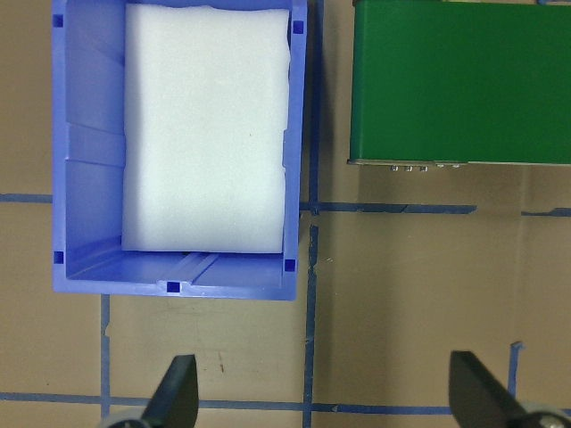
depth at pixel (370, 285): 476 mm
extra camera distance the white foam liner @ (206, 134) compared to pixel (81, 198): 72 mm
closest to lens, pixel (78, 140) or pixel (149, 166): pixel (78, 140)
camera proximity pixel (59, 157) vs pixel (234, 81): pixel (59, 157)
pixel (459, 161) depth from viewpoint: 394 mm
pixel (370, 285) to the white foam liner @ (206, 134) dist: 250 mm
